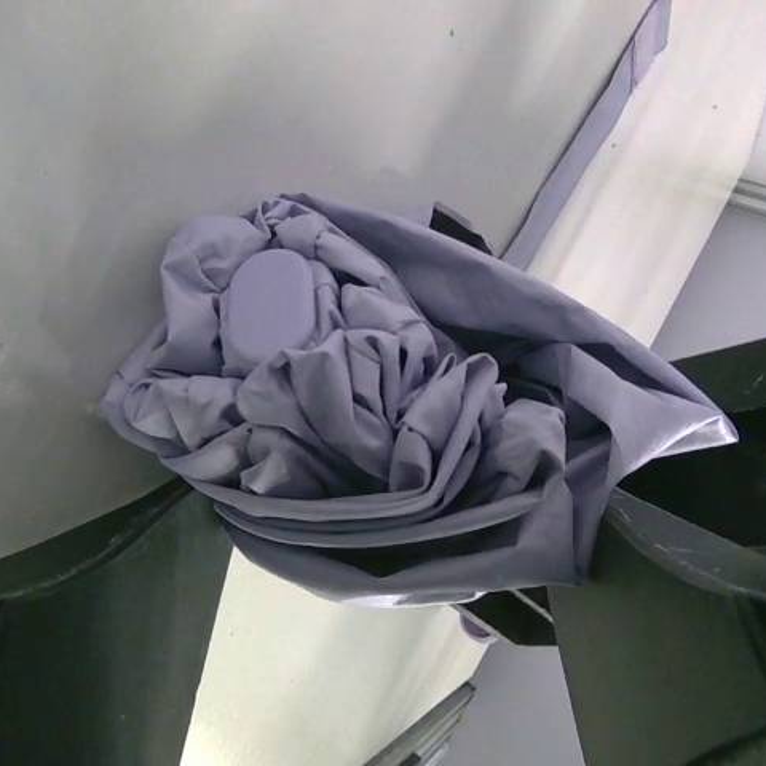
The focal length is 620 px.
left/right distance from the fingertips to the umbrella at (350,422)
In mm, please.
3 millimeters to the left
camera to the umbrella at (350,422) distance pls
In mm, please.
93 millimeters
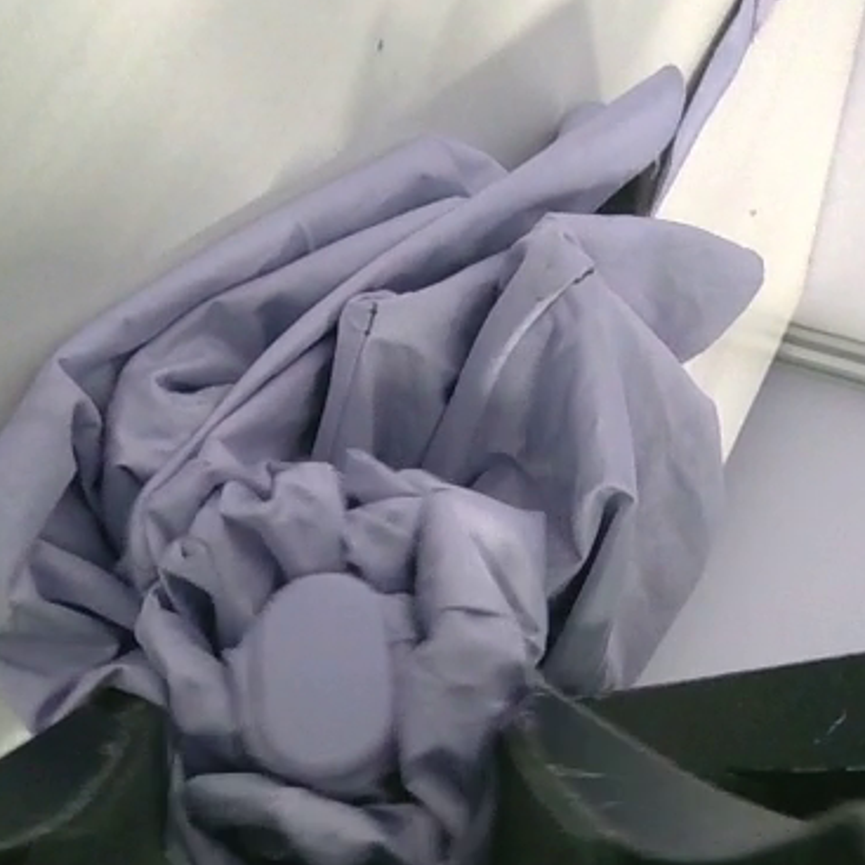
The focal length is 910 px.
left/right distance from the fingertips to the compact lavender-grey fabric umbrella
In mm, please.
5 millimeters to the right
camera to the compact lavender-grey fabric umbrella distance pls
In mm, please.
117 millimeters
